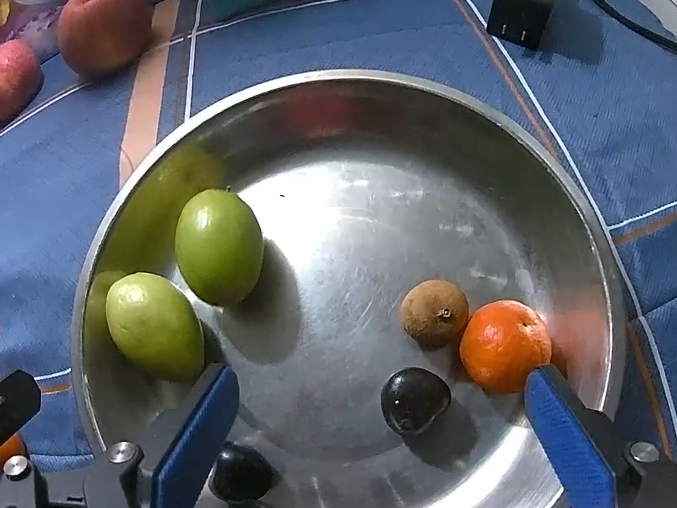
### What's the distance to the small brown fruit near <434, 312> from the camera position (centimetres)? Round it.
around 15 centimetres

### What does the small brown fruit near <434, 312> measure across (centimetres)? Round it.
around 3 centimetres

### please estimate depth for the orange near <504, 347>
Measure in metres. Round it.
around 0.14 metres

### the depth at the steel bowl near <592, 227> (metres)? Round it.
around 0.15 metres

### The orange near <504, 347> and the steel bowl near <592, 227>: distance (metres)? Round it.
around 0.06 metres

